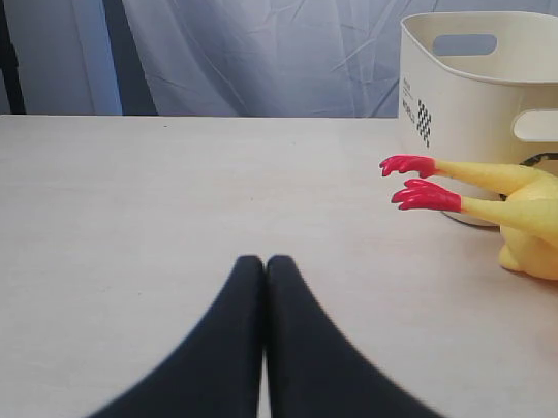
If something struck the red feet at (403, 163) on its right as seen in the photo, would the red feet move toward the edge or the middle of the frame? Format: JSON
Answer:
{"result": "the middle"}
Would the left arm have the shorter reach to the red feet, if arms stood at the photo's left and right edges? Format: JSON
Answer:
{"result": "no"}
